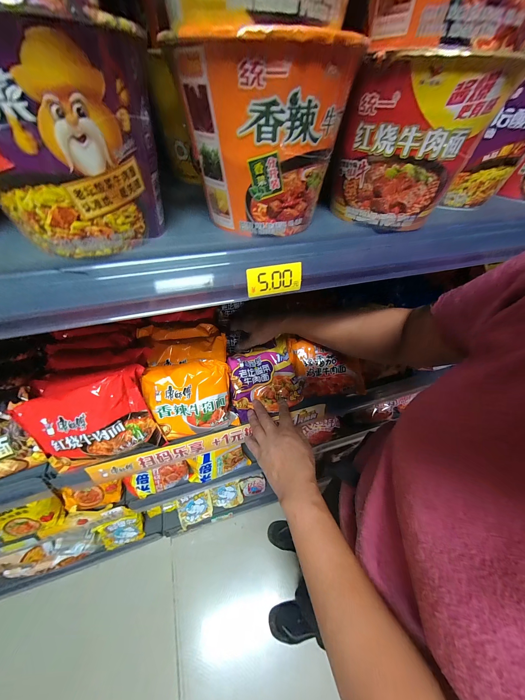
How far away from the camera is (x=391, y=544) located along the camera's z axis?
0.796 ft

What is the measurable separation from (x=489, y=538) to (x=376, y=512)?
126 mm

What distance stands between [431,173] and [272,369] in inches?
13.30

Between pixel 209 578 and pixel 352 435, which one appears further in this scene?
pixel 209 578

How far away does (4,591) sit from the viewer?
2.628 feet

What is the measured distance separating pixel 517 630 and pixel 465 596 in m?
0.025

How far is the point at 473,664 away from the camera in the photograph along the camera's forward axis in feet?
0.427

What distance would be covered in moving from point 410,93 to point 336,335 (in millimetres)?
282

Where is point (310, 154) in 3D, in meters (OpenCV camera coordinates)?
(0.034, -0.136, 0.160)

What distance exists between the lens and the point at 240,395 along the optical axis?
0.431 metres

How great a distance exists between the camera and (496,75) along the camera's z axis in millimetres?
144

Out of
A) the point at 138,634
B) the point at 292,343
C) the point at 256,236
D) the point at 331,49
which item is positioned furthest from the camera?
the point at 138,634

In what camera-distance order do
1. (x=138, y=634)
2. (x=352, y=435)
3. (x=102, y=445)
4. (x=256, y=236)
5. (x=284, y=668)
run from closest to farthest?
(x=256, y=236), (x=102, y=445), (x=352, y=435), (x=284, y=668), (x=138, y=634)

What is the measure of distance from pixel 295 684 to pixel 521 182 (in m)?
1.596

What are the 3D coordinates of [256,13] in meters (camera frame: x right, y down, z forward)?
(-0.003, -0.159, 0.109)

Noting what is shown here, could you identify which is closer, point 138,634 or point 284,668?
point 284,668

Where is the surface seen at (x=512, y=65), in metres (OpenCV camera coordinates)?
(0.155, -0.176, 0.143)

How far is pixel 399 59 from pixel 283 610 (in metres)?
1.418

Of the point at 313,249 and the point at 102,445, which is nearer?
the point at 313,249

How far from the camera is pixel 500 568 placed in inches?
5.39

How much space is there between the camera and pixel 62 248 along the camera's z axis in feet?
0.526

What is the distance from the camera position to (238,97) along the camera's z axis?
5.17 inches

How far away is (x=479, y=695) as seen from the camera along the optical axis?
127 millimetres
